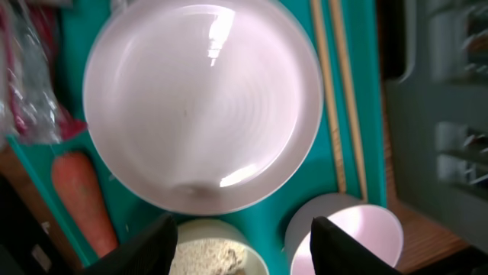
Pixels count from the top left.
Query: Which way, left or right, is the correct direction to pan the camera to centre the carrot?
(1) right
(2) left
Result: 2
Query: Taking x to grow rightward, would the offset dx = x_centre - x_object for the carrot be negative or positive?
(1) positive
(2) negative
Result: 1
